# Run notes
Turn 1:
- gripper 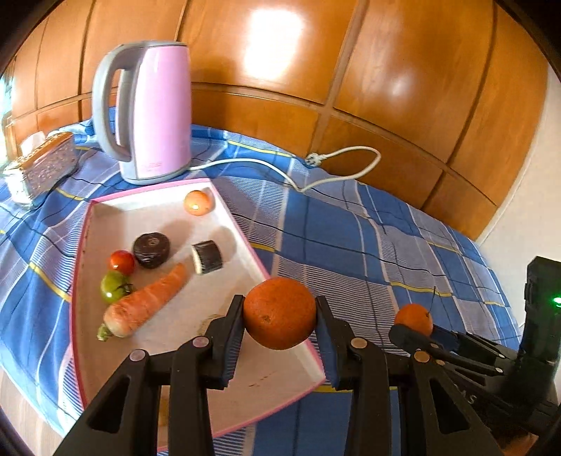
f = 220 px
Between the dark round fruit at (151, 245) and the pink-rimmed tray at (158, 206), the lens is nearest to the dark round fruit.
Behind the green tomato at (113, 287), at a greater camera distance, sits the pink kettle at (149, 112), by 82 millimeters.
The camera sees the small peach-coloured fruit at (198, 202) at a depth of 259 millimeters.
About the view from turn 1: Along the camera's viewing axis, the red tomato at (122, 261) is 170 millimeters out.
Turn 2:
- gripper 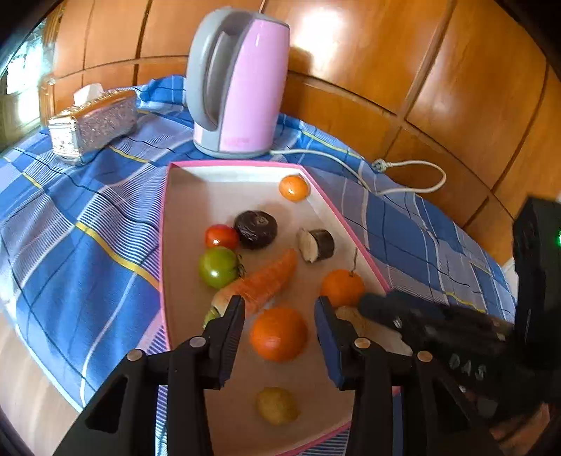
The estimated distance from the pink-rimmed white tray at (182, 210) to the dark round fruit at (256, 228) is 87 millimeters.
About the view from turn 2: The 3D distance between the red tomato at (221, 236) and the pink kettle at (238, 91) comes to 208 millimeters.
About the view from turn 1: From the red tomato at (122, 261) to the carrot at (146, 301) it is 58 millimeters.
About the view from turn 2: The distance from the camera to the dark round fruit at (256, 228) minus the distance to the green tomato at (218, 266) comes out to 46 millimeters.
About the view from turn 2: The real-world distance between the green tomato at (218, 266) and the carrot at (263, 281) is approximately 34 millimeters.
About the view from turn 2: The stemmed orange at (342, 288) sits 168 millimeters from the camera.
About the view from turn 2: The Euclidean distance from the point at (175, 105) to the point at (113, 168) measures 339 millimeters.
